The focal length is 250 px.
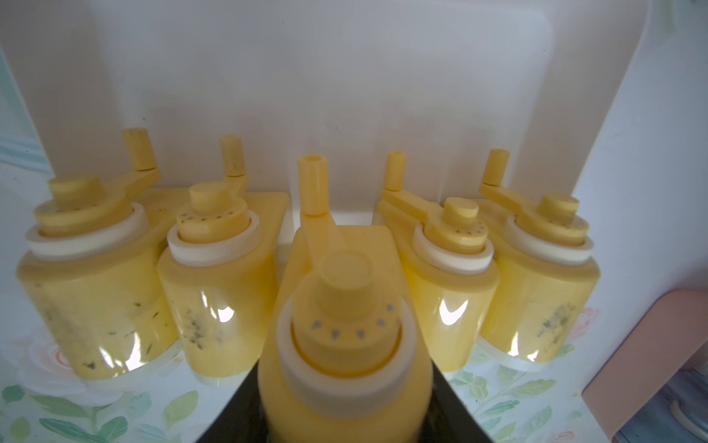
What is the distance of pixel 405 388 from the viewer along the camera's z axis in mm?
64

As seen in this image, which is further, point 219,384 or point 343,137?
point 343,137

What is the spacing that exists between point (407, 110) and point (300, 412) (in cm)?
15.1

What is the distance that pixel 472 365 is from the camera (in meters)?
0.267

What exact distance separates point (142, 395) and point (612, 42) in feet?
1.408

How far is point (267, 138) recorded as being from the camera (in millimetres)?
154

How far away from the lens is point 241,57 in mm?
136

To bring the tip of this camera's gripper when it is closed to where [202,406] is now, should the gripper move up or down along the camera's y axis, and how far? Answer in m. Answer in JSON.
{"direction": "down", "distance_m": 0.134}

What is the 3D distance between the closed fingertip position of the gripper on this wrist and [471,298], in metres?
0.056

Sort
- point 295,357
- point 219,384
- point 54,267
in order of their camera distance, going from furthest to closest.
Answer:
point 219,384
point 54,267
point 295,357

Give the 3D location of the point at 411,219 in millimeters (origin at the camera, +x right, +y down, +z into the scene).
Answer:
(36, 2, 137)

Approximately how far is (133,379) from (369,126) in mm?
169

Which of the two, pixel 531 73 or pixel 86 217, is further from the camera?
pixel 531 73

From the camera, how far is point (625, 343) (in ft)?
0.900

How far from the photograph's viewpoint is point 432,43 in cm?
14.2

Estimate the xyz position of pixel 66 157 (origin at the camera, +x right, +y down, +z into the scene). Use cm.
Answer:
(-16.8, -3.2, 14.8)

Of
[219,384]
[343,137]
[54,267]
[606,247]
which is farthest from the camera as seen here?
[606,247]

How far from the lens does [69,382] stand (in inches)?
8.85

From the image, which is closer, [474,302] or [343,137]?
[474,302]

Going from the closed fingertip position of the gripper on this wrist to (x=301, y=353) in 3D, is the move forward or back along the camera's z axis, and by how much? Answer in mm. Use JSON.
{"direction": "back", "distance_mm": 30}

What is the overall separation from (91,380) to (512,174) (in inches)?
10.12

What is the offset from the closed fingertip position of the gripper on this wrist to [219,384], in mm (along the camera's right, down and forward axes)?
(-57, 21, 16)

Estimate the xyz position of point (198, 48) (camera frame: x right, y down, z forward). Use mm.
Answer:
(-79, -83, 132)

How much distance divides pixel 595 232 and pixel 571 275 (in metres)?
0.152

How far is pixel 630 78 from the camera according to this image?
0.162 metres

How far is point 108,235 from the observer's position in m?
0.094

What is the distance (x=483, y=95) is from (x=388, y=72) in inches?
2.49
